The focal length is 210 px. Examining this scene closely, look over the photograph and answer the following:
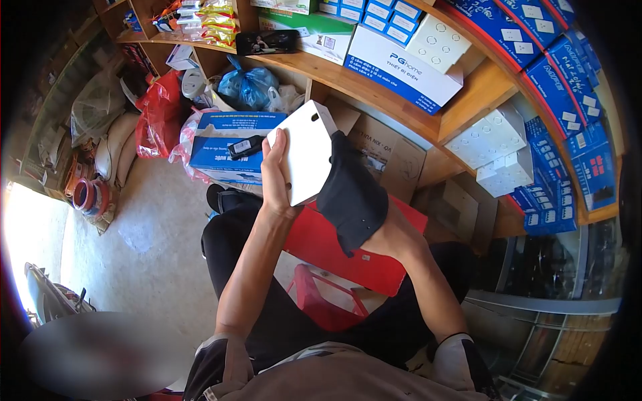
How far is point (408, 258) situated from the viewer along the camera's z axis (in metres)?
0.257

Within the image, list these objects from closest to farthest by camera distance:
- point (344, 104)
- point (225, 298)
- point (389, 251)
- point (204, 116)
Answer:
point (389, 251) → point (225, 298) → point (204, 116) → point (344, 104)

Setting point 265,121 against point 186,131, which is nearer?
point 265,121

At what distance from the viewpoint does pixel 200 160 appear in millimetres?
578

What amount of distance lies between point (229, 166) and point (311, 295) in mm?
479

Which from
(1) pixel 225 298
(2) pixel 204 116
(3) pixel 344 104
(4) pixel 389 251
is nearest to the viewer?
(4) pixel 389 251

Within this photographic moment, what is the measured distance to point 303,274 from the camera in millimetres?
834

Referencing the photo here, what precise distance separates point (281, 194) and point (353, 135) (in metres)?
0.575

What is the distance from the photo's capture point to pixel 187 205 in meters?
1.002

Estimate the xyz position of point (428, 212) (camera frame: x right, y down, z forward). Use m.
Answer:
(0.378, 0.041, 0.666)

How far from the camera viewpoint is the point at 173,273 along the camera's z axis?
904 millimetres

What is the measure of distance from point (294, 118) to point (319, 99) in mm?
514

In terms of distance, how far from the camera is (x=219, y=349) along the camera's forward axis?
0.701ft

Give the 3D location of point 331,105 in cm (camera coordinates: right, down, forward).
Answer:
(3.5, -38.0, 76.0)

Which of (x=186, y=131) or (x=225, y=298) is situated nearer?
(x=225, y=298)

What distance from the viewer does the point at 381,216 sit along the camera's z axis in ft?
0.803

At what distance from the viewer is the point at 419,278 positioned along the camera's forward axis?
10.60 inches

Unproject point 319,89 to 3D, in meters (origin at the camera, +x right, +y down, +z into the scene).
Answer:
(-0.010, -0.449, 0.742)

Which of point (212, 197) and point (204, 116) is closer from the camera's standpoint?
point (204, 116)

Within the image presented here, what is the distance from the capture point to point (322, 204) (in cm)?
26.4

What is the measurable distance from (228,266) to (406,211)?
0.428m

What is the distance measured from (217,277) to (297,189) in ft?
0.791

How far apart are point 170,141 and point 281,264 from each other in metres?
0.887
